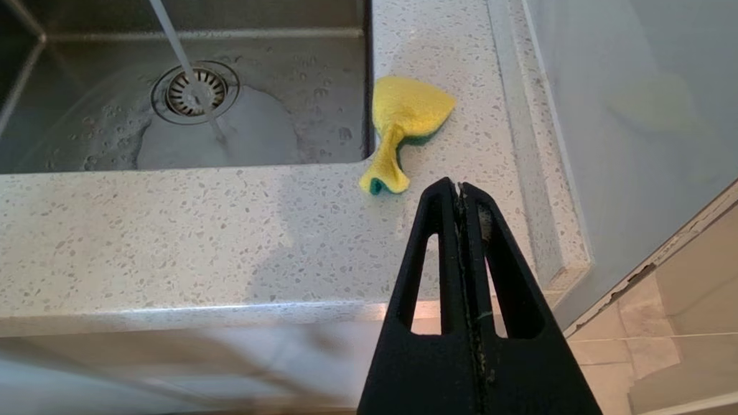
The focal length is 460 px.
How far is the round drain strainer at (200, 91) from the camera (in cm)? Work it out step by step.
True size ≈ 11.5 cm
Opposite edges: (152, 105), (238, 81)
Size in the image = √((238 - 152)² + (105 - 81)²) = 89 px
Depth = focal length × true size / size in the image = 460 × 11.5 / 89 = 59.4 cm
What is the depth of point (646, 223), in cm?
18.5
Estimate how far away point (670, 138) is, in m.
0.17
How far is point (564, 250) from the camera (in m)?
0.23
